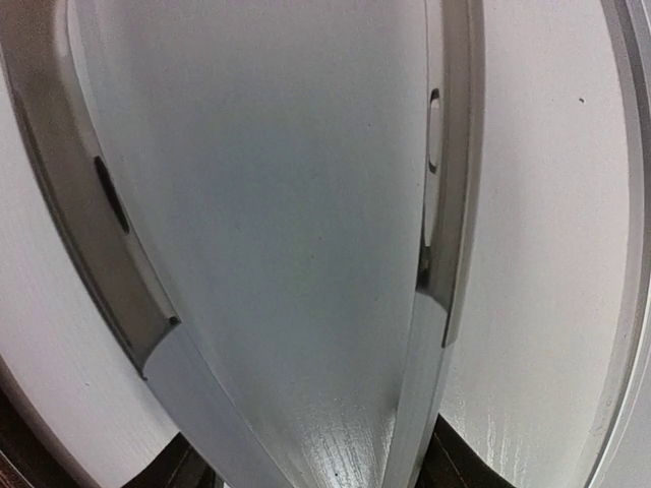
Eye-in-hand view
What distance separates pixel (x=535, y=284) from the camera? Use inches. 3.2 inches from the camera.
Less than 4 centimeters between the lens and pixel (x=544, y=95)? nope
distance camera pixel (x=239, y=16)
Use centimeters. 6.2 centimeters or so.
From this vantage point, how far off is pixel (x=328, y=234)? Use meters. I'd say 0.076 meters.
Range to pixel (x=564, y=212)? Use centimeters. 7.5 centimeters from the camera.
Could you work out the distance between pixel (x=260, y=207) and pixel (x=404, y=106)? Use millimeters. About 37 millimeters apart.
